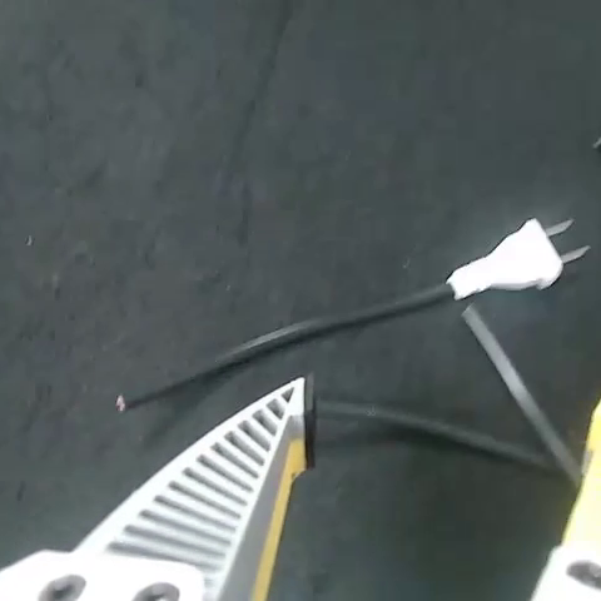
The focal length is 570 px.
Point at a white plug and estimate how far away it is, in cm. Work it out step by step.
Pixel: (526, 262)
Edge pixels: (501, 242), (531, 286)
Size in the image = √((531 − 501)² + (286 − 242)²) = 53 px
Real size ≈ 2.2 cm
Distance = focal length × real size ÷ size in the image = 570 × 2.2 ÷ 53 = 23.7 cm
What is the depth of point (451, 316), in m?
0.219
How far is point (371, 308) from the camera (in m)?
0.217
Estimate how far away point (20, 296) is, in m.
0.208
